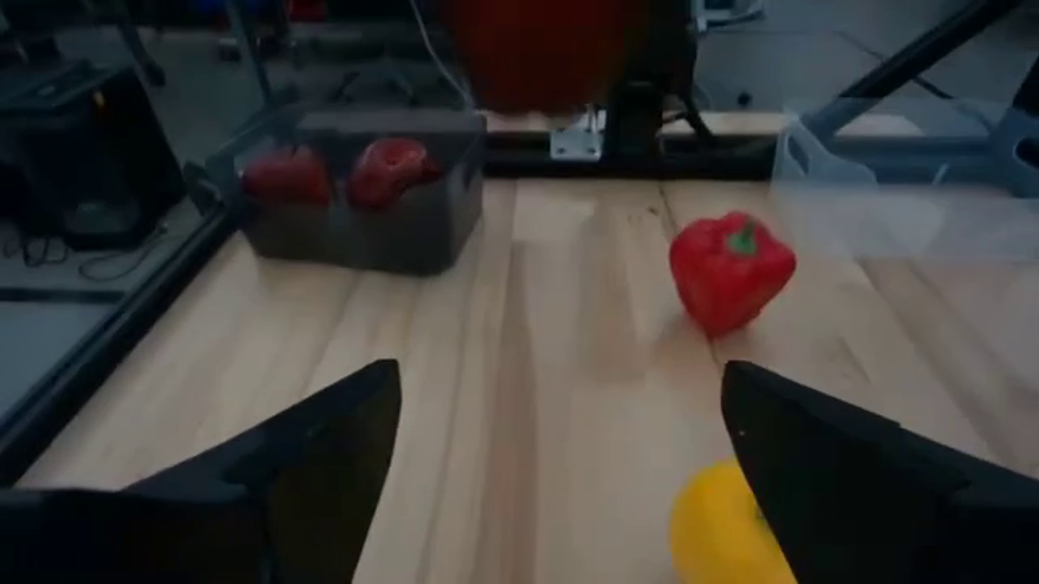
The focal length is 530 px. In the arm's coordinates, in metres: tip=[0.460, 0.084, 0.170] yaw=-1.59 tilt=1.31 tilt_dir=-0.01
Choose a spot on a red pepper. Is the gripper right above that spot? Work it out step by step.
Red pepper: pixel (734, 265)
Spot straight below the gripper: below the picture
Offset right in the picture ~ 0.110 m
Offset up in the picture ~ 0.184 m
Picture right, in the arm's axes = (cos(yaw), sin(yaw)) = (cos(-1.59), sin(-1.59)) = (-0.019, -1.000)
Picture up, in the arm's axes = (-sin(yaw), cos(yaw)) = (1.000, -0.019)
Move = offset right * picture right + offset up * picture up = 0.110 * (-0.019, -1.000) + 0.184 * (1.000, -0.019) = (0.182, -0.113) m
Target = tip + move = (0.460, 0.084) + (0.182, -0.113) = (0.642, -0.029) m
Distance to move = sqrt(0.182**2 + (-0.113)**2) = 0.214 m
Lined up (within 0.02 m)? 0.214 >= 0.02, so no
